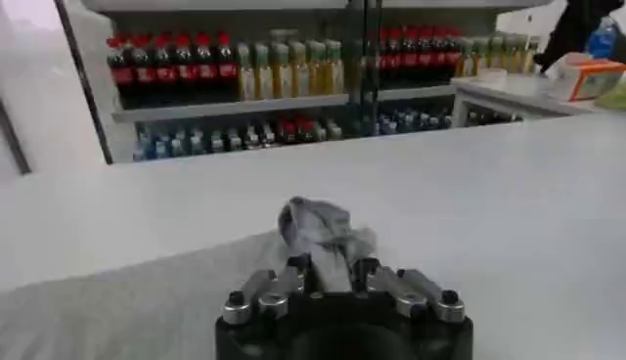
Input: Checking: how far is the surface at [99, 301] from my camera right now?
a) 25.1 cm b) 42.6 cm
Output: a
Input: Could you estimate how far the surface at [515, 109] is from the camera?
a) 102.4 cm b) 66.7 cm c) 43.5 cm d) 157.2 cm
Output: a
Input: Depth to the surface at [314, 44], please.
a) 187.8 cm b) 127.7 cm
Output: b
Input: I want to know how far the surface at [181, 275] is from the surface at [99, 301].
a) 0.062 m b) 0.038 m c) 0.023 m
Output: a
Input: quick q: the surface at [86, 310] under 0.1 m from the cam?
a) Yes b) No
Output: b
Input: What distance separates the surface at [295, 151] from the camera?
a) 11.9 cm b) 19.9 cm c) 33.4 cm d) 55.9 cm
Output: d
